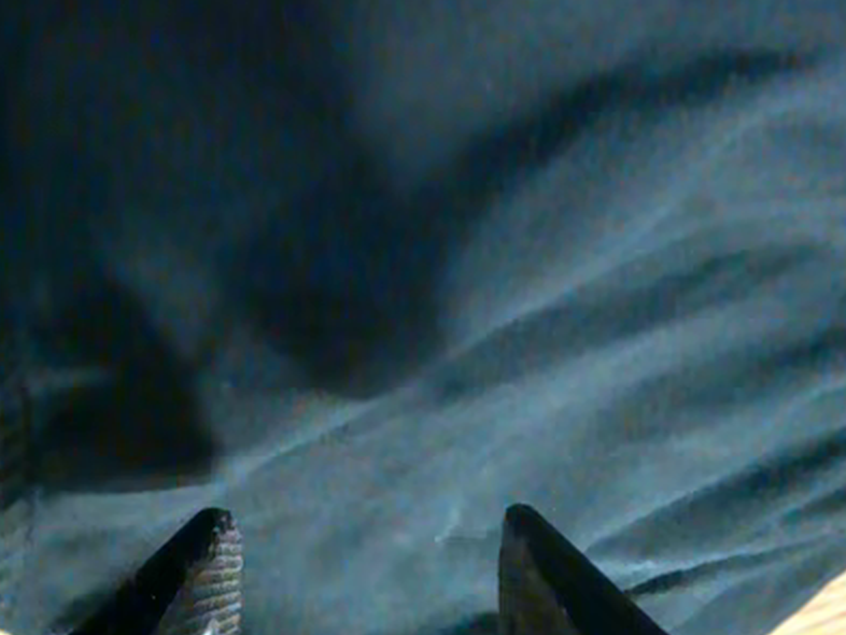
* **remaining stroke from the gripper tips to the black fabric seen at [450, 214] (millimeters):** 29
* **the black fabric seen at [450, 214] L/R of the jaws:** right
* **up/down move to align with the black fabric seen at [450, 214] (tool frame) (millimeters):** up 37
